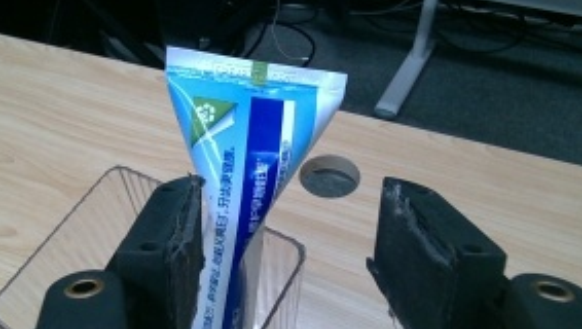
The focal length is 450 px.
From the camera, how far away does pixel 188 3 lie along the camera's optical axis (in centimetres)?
149.1

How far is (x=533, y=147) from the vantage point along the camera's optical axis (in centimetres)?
130.3

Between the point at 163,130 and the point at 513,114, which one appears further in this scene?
the point at 513,114

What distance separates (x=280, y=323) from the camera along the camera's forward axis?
0.591 ft

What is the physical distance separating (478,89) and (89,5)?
127.8 cm

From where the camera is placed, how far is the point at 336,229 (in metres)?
0.332

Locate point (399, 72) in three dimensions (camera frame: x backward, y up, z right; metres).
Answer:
(-1.527, 0.298, 0.353)

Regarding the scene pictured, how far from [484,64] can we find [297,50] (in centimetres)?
64.5

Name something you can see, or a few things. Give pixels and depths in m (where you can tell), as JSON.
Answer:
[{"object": "clear plastic box", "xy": [75, 229]}, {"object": "blue-and-white toothpaste tube", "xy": [251, 179], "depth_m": 0.143}]

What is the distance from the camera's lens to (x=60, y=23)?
140.3 cm

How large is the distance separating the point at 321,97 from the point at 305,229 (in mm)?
196

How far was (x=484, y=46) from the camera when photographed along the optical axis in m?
1.677

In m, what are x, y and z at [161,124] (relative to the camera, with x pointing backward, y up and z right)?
(-0.425, 0.038, -0.125)

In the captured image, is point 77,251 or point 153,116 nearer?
point 77,251

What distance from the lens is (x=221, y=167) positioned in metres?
0.143

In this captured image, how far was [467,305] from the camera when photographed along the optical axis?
0.243 feet

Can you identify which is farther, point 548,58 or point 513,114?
point 548,58

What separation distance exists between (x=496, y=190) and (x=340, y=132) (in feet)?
0.443
